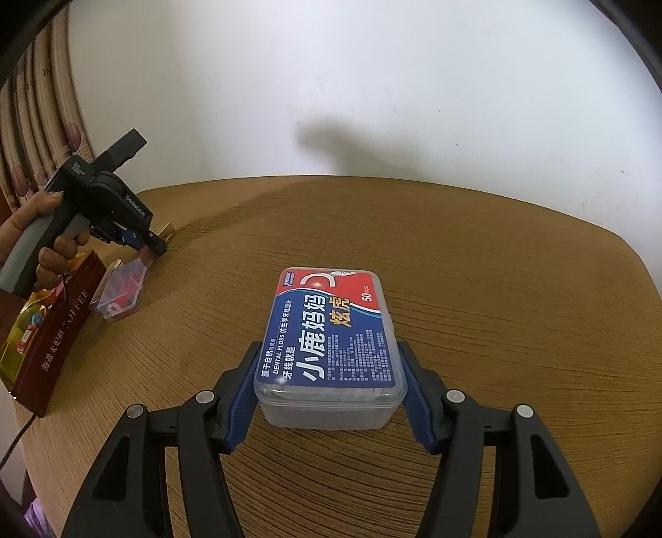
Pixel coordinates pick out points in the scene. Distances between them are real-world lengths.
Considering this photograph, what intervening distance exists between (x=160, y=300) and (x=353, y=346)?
227 millimetres

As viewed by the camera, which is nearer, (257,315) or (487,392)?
(487,392)

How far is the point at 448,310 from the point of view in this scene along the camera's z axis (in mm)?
172

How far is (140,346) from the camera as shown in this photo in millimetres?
181

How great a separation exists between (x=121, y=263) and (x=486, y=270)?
17.94 inches

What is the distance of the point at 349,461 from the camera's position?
0.11 m

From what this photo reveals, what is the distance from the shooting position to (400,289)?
193mm

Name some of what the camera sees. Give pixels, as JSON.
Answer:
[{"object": "clear dental floss box", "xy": [331, 331]}]

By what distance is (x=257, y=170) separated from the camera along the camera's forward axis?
424mm

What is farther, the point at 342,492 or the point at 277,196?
the point at 277,196

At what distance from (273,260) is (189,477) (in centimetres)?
21.2

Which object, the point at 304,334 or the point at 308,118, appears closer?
the point at 304,334

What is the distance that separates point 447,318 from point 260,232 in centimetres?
21.5

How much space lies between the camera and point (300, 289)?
12.4cm

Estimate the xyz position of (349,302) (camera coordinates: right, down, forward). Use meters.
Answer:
(0.008, 0.009, 0.119)

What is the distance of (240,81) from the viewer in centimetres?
30.8

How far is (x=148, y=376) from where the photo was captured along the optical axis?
0.520 ft

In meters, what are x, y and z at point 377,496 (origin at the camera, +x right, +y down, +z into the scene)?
(0.022, 0.110, 0.095)
